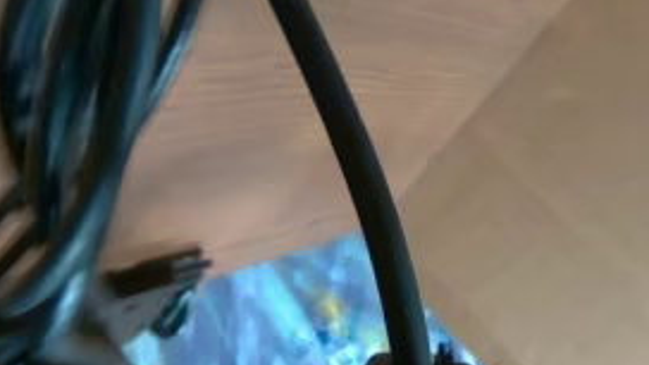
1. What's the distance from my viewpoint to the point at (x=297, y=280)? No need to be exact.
45 inches
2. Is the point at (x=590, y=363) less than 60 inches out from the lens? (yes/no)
yes
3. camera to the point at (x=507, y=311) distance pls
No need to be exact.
38 inches
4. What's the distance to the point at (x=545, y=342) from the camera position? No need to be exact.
37 inches
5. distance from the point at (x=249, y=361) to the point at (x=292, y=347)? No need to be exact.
3 inches
